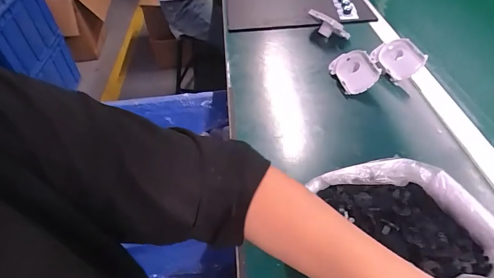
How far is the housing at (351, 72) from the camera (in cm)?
59.6
